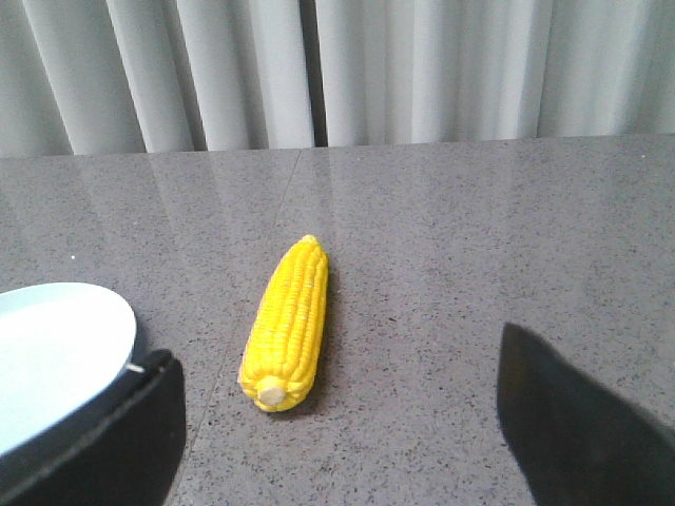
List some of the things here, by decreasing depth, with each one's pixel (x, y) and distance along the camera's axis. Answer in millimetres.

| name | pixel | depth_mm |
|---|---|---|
| white curtain | [77, 76] | 697 |
| white plate | [61, 344] | 403 |
| yellow corn cob | [277, 369] | 311 |

